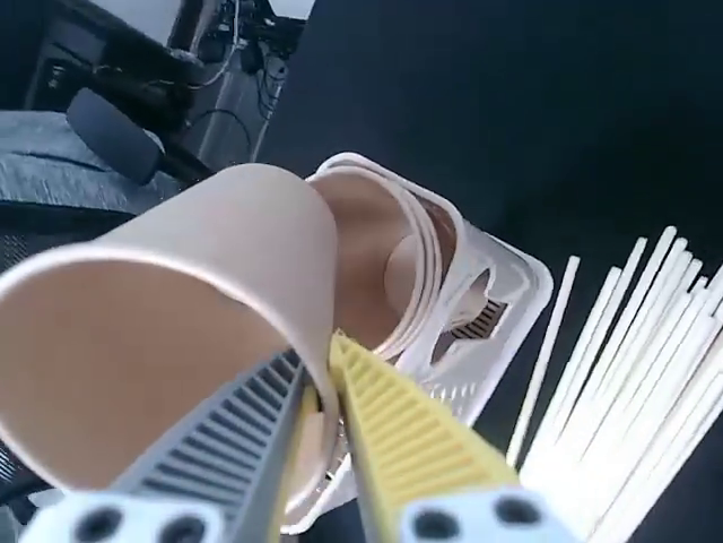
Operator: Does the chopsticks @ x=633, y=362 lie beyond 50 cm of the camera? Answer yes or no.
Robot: No
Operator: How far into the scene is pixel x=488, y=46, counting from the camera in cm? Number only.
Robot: 35.5
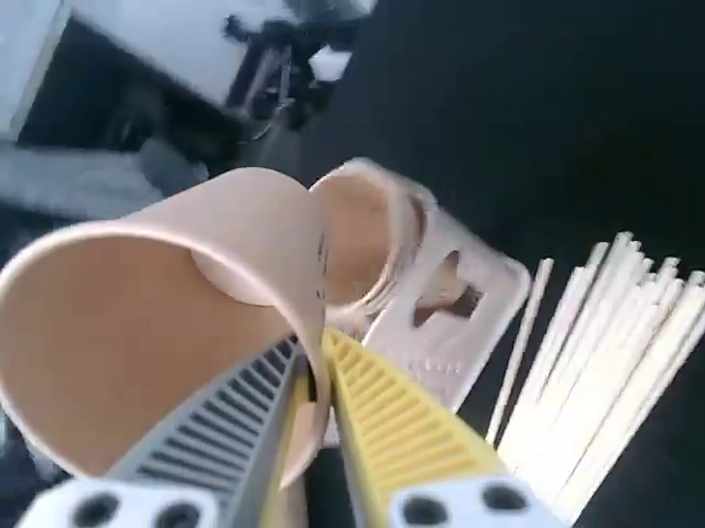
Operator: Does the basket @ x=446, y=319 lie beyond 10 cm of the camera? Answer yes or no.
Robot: Yes
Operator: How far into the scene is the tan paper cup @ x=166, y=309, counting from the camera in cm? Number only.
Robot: 17.5
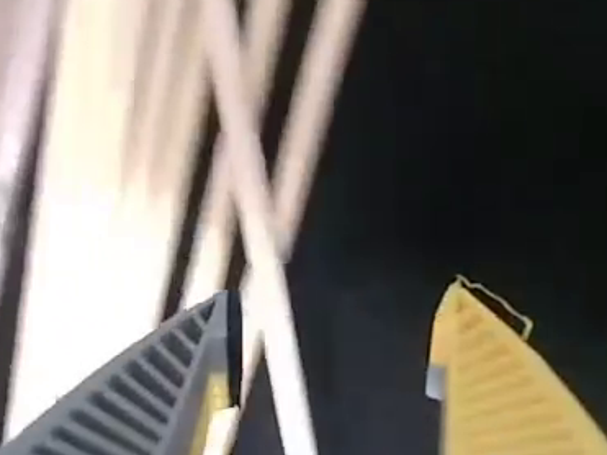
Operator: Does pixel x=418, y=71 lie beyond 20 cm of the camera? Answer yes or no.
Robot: No
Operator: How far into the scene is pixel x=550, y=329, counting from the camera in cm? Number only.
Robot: 13.7
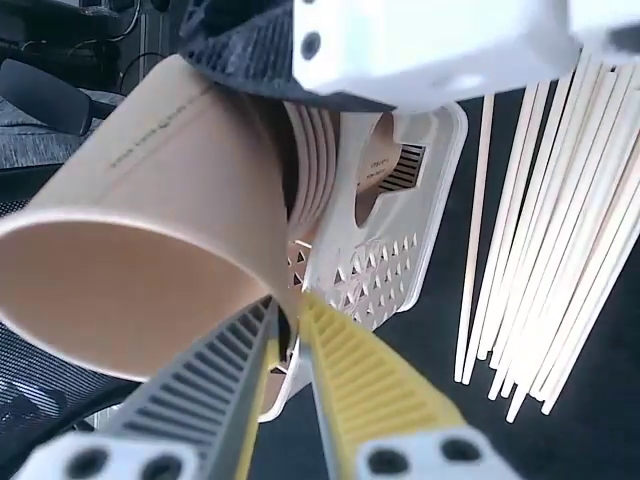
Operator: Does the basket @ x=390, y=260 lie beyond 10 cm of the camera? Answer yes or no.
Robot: Yes
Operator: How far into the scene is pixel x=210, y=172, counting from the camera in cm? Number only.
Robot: 14.3
